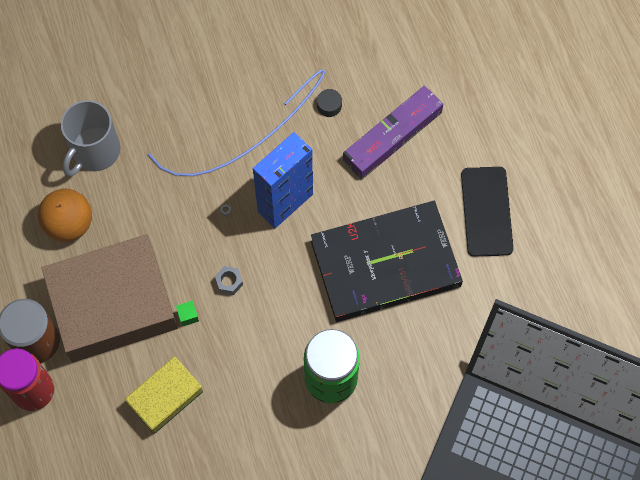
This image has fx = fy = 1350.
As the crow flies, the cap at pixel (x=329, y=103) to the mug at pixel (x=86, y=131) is 0.40 metres.
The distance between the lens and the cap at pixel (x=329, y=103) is 2.22 metres.
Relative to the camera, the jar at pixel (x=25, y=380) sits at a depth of 1.94 metres.
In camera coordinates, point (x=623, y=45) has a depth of 2.28 metres.
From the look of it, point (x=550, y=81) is 2.26 metres from the camera.
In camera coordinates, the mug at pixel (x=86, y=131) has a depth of 2.22 metres.
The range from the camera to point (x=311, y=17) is 2.30 metres.
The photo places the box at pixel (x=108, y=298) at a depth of 2.06 metres.
